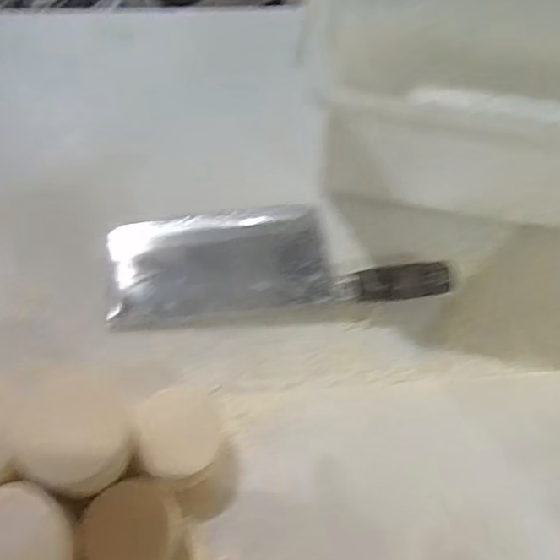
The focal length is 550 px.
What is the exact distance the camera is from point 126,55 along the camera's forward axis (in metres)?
0.625

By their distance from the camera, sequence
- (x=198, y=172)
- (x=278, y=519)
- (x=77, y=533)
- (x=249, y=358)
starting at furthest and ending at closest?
1. (x=198, y=172)
2. (x=249, y=358)
3. (x=278, y=519)
4. (x=77, y=533)

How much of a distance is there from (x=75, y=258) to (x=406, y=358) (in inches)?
12.01

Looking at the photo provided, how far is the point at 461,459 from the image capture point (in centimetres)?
44.0

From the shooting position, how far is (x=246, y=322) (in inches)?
19.22

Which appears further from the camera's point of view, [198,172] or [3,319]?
[198,172]

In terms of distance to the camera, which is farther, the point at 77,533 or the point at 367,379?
the point at 367,379

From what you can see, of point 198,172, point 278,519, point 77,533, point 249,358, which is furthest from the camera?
point 198,172

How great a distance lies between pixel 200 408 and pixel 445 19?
505mm

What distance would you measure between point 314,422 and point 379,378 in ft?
0.223

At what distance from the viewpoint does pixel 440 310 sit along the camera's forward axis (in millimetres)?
496

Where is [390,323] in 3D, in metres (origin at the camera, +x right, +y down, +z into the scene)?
(0.098, 0.038, 0.495)

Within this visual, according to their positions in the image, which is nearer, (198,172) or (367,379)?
(367,379)

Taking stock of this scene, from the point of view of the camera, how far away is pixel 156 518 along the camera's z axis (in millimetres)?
378

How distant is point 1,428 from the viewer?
1.158 ft

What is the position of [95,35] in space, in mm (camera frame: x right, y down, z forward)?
(-215, -285, 638)

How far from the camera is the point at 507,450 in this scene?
0.442 metres

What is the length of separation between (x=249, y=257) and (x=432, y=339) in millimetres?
179

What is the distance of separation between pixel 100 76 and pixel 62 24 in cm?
10.6

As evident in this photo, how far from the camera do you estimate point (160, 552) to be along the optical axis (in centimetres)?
37.4

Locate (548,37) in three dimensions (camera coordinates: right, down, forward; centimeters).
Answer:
(30.3, -27.4, 62.6)

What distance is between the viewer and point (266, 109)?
636mm

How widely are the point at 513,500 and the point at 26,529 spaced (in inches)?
13.55
